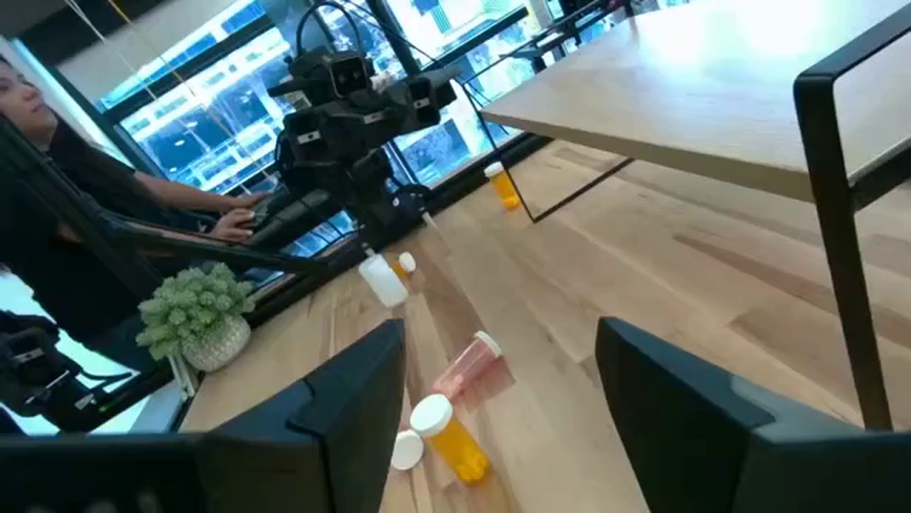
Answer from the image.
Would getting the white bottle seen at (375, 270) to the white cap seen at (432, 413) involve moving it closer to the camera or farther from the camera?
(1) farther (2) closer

2

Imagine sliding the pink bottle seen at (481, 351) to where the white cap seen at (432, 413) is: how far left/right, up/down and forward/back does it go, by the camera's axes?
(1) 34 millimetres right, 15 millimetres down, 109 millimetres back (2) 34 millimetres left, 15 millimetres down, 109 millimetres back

2

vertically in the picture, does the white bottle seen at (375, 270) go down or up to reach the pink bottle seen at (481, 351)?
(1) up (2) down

2

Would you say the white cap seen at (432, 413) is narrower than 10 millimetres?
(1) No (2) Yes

1

